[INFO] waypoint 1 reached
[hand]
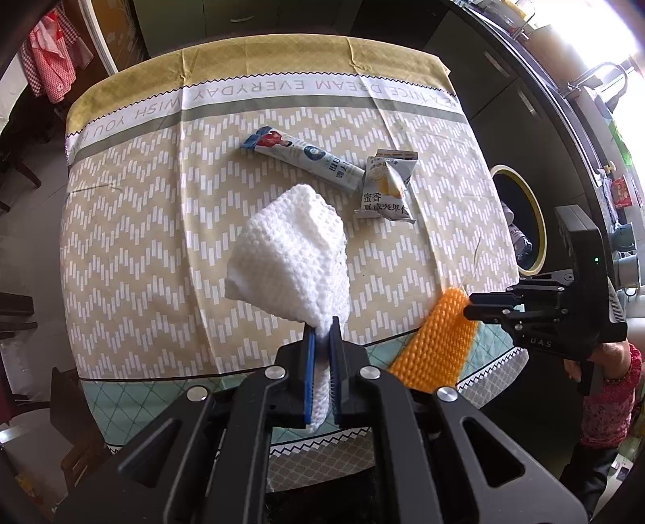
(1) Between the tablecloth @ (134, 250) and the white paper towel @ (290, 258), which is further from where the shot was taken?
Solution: The tablecloth
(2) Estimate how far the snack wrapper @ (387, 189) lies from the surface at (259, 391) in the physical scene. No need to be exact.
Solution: Approx. 0.20 metres
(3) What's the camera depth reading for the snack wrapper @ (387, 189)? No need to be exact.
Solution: Approx. 0.22 metres
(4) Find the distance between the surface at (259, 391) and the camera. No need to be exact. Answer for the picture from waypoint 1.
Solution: Approx. 0.06 metres
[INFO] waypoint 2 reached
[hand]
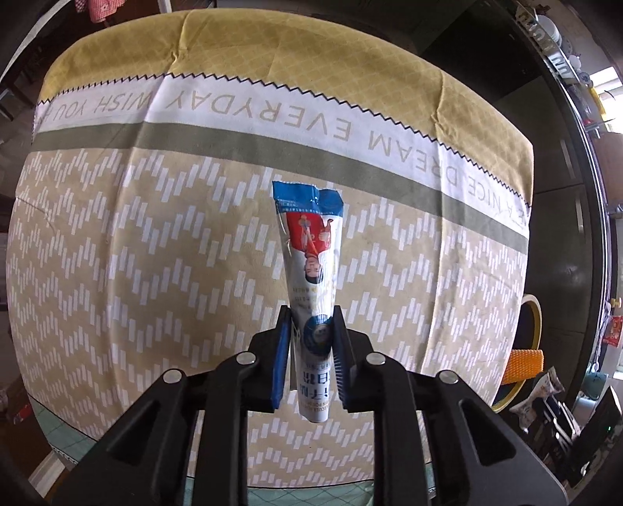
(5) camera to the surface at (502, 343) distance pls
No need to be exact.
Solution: Approx. 0.20 metres
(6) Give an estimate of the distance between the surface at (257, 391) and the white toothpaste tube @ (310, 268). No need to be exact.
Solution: Approx. 0.05 metres
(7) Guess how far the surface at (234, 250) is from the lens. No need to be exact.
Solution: Approx. 0.14 metres
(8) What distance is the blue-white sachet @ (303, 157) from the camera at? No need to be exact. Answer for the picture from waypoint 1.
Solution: Approx. 0.22 metres
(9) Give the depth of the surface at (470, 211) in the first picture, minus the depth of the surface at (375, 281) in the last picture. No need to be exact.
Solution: 0.12 metres
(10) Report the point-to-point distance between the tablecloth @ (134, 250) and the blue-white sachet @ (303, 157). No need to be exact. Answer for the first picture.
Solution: Approx. 0.19 metres
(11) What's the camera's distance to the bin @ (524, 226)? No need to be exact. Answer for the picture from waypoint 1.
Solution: Approx. 0.43 metres
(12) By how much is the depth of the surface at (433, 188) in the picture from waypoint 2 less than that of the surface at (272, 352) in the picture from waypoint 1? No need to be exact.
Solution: 0.03 metres
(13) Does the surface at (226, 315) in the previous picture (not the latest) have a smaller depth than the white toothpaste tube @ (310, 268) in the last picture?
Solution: Nope
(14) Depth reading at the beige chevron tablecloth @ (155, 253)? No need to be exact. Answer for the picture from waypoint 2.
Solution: Approx. 0.13 metres
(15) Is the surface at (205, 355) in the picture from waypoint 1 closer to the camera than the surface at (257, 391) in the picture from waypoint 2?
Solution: Nope
